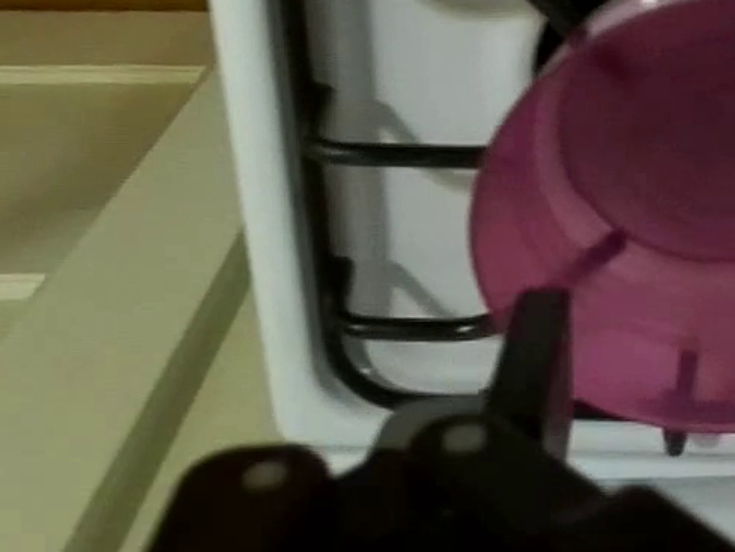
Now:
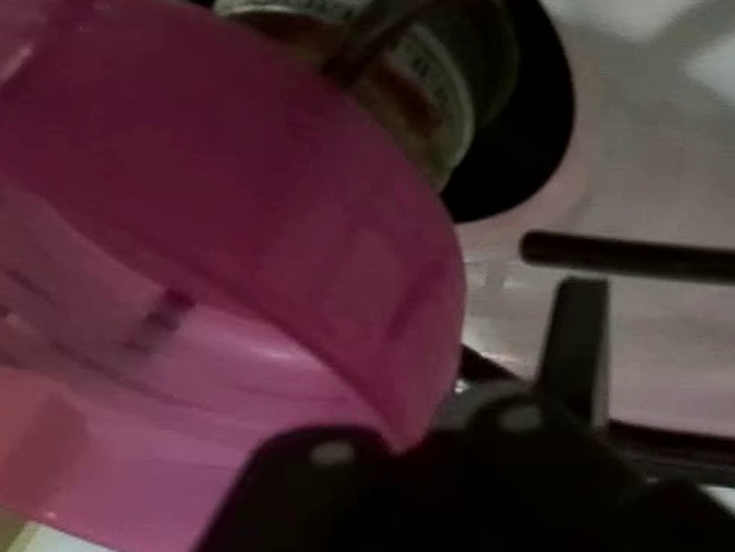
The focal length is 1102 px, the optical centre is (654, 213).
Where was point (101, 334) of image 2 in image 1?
[574, 269]
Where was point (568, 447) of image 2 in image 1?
on the gripper
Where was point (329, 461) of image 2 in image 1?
on the gripper
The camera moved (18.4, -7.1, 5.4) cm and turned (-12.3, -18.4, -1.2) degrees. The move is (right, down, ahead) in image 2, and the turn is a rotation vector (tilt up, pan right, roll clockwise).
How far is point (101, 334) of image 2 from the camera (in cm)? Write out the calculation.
In image 1: (574, 269)
Lens distortion: small
Without the rotation = (574, 269) rotated by (12.3, 18.4, 1.2) degrees = (938, 29)
Shift in x = 938 − 101 = 837 px
Pixels from centre = 938 − 654 = 284 px
Depth = (focal length × move right − pixels from centre × move ahead) ÷ shift = (1102 × 18.4 − 284 × 5.4) ÷ 837 = (20276.8 − 1533.6) ÷ 837 = 18743.2 ÷ 837 = 22.4 cm
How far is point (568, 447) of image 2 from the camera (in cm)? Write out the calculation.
In image 1: it moves with the camera, so can't triangulate
Estimated depth ≈ 11.4 cm
